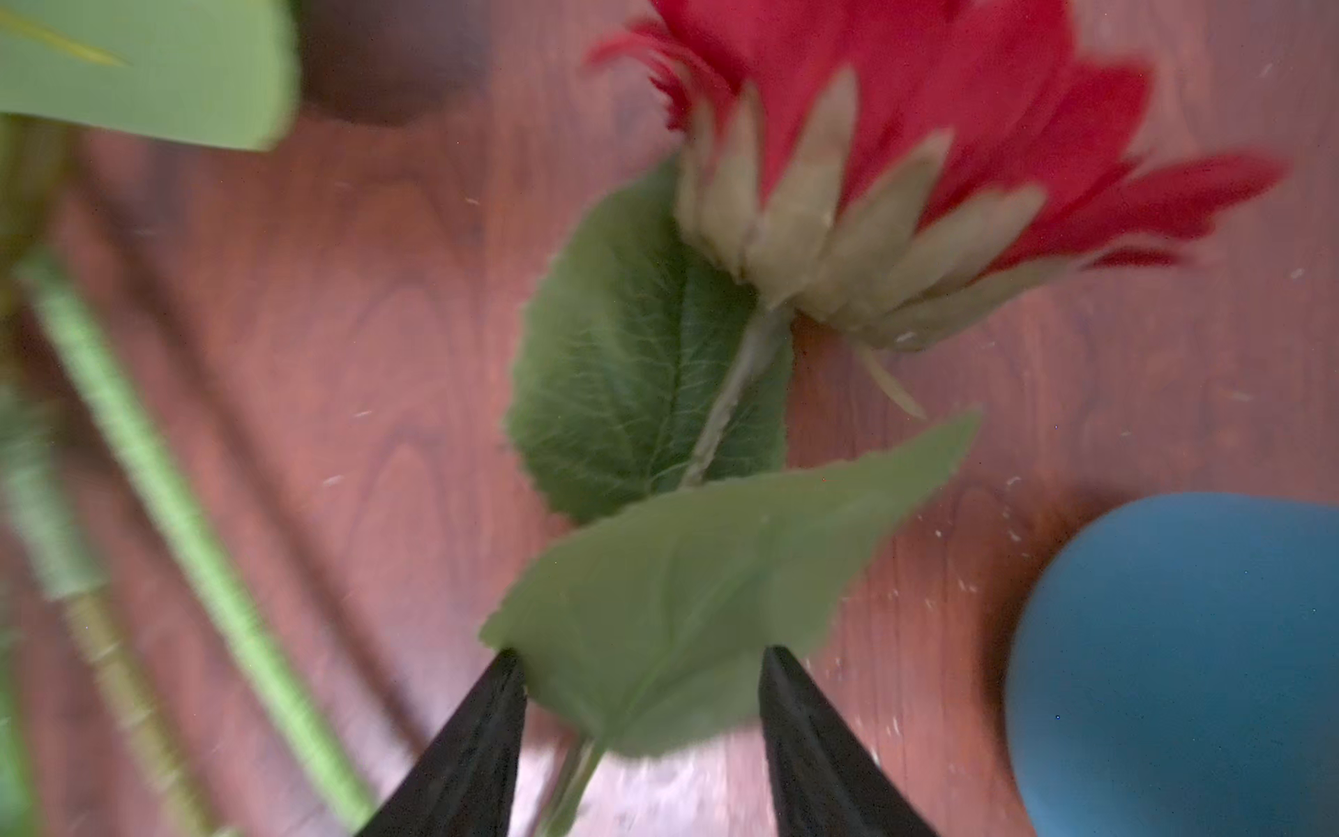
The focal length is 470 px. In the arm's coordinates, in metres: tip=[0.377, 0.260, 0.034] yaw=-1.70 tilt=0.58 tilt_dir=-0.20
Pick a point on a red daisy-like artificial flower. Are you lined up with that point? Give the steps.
Red daisy-like artificial flower: at (870, 95)
Where the gripper would land: (632, 638)
Gap right in the image ~ 0.027 m
Gap up in the image ~ 0.082 m
Image right, in the arm's axes = (cos(yaw), sin(yaw)) = (cos(-1.70), sin(-1.70)) = (-0.129, -0.992)
Image up, in the arm's axes = (-sin(yaw), cos(yaw)) = (0.992, -0.129)
Move = gap right * image right + gap up * image up = 0.027 * (-0.129, -0.992) + 0.082 * (0.992, -0.129) = (0.078, -0.037) m
Target = tip + move = (0.377, 0.260) + (0.078, -0.037) = (0.455, 0.223) m
Length of the move = sqrt(0.078**2 + (-0.037)**2) = 0.086 m
Lined up (within 0.02 m)? 0.086 >= 0.02, so no
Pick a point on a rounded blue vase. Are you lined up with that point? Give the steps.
Rounded blue vase: at (1173, 667)
Where the gripper would land: (632, 638)
Gap right in the image ~ 0.098 m
Gap up in the image ~ 0.005 m (measured in the arm's xy plane; from this camera angle, the point appears below the landing spot)
Image right, in the arm's axes = (cos(yaw), sin(yaw)) = (cos(-1.70), sin(-1.70)) = (-0.129, -0.992)
Image up, in the arm's axes = (-sin(yaw), cos(yaw)) = (0.992, -0.129)
Move = gap right * image right + gap up * image up = 0.098 * (-0.129, -0.992) + 0.005 * (0.992, -0.129) = (-0.008, -0.098) m
Target = tip + move = (0.377, 0.260) + (-0.008, -0.098) = (0.369, 0.162) m
Length of the move = sqrt((-0.008)**2 + (-0.098)**2) = 0.098 m
Lined up (within 0.02 m)? 0.098 >= 0.02, so no
